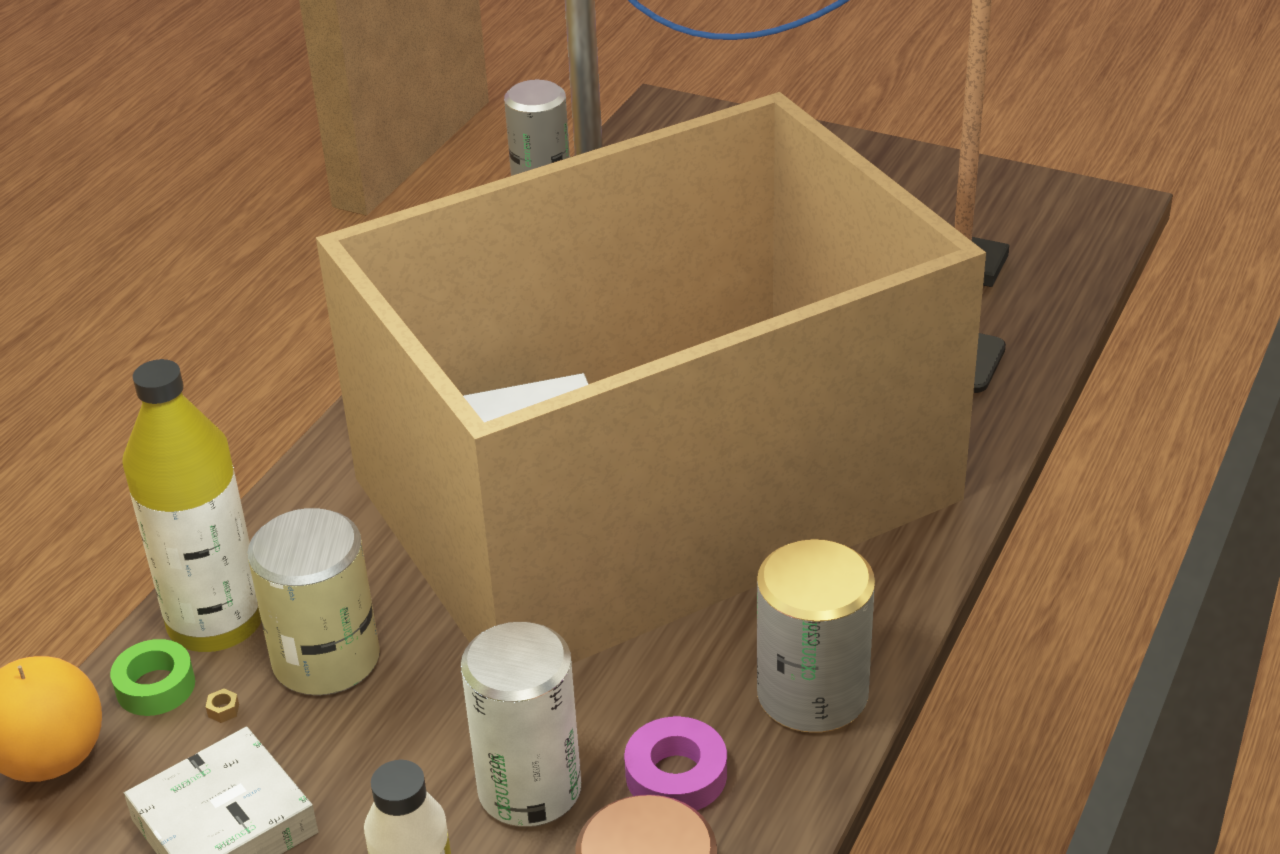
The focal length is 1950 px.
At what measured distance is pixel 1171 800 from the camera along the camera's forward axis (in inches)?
54.51

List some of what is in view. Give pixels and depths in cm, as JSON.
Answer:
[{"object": "nut", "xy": [220, 700], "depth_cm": 131.1}]

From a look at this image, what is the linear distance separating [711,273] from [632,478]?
0.327 metres

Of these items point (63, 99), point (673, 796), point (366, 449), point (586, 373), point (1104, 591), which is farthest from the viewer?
point (63, 99)

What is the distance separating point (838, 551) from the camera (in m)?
1.248

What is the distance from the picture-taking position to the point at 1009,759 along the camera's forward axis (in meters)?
2.347

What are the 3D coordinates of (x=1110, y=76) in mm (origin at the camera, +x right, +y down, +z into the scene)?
(877, -653, 3631)

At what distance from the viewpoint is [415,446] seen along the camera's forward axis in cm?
130.4

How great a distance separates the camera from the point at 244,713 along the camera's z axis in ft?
4.285

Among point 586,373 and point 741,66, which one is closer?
point 586,373

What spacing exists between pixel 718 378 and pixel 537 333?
0.896 ft

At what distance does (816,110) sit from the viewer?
3.572m

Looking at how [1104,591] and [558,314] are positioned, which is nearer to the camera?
[558,314]

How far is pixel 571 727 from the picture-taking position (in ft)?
3.908

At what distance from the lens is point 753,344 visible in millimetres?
1249

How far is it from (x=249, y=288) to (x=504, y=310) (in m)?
1.816

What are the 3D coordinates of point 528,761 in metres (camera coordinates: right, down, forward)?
(-0.067, 0.202, 1.179)

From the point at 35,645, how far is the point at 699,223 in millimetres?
1417
